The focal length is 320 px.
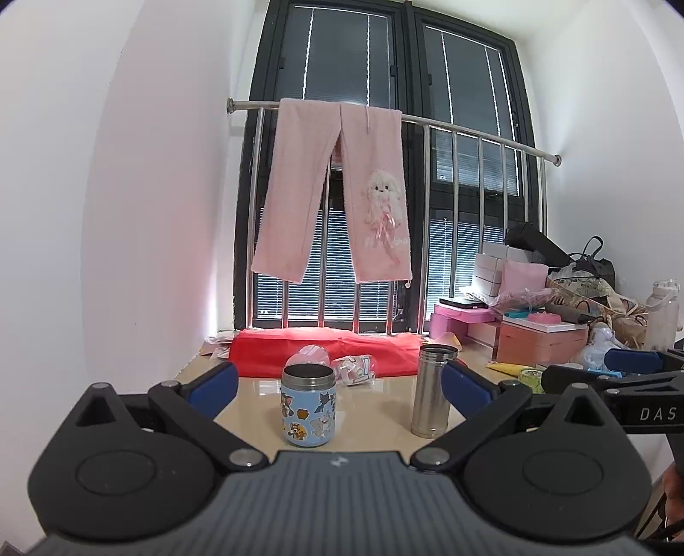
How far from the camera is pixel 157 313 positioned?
593 millimetres

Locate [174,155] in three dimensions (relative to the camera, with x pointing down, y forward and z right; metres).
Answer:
(-0.296, 0.607, -0.371)

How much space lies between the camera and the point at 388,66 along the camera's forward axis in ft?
4.151

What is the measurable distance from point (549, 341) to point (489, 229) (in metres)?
0.725

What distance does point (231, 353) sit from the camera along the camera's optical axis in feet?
2.744

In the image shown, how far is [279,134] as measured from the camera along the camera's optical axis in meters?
1.032

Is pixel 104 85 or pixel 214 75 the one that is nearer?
pixel 104 85

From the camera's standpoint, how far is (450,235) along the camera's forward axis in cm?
131.0

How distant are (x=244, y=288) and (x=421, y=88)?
3.969 ft

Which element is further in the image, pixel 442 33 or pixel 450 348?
pixel 442 33

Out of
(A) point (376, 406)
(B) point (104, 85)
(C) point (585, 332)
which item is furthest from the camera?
(C) point (585, 332)

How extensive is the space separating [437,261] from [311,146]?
703 millimetres

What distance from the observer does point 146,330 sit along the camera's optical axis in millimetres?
533

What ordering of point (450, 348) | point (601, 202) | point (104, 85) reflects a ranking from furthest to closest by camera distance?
point (601, 202) → point (450, 348) → point (104, 85)

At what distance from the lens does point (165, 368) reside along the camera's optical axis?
2.044 feet

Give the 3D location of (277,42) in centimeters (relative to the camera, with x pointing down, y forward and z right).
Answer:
(-113.9, 115.4, -28.9)

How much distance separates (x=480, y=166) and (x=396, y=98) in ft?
1.613

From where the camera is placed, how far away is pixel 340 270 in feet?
4.018

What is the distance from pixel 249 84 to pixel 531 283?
1.390 m

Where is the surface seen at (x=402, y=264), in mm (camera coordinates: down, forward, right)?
(-77, 1093, 216)

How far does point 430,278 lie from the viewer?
1.319 metres

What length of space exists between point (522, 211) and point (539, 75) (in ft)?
2.944

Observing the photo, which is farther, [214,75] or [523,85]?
[523,85]
